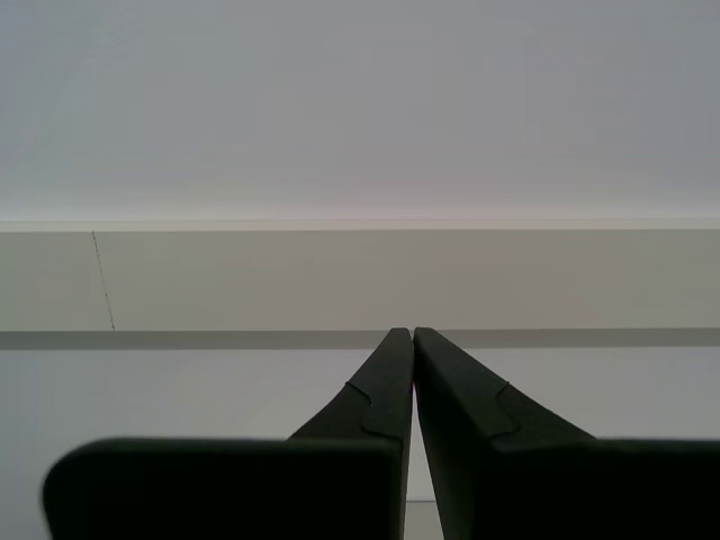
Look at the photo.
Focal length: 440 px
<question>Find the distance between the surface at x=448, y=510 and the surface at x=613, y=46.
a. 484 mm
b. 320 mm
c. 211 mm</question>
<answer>a.</answer>
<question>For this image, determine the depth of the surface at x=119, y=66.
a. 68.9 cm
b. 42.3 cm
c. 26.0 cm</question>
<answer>b.</answer>
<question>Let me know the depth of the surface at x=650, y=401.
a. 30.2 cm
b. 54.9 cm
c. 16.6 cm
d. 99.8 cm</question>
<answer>b.</answer>
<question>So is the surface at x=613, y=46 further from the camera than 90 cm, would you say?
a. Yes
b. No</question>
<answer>b.</answer>
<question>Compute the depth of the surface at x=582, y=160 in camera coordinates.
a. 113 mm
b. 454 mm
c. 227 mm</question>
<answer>b.</answer>
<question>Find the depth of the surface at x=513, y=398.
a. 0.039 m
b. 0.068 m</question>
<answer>b.</answer>
